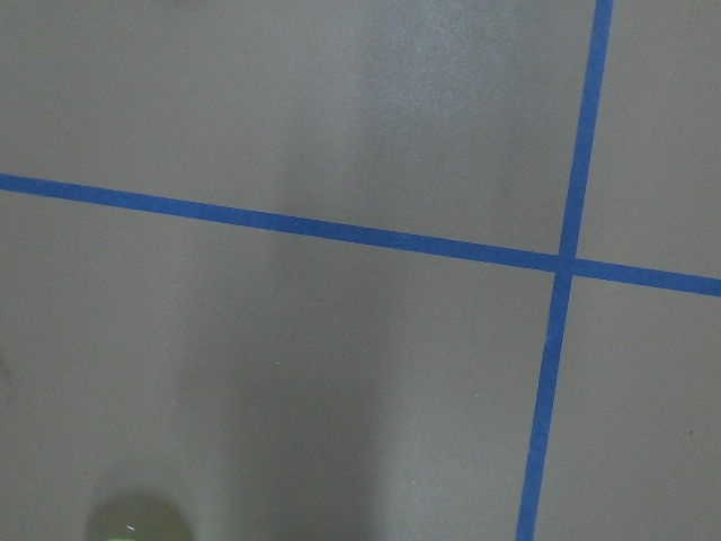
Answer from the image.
As far as I can tell, the surface at (190,500) is 311 millimeters from the camera.
From the lens, the surface at (416,361) is about 307 millimeters away.
The actual distance between the surface at (416,361) and the surface at (163,498) is close to 173 millimeters.
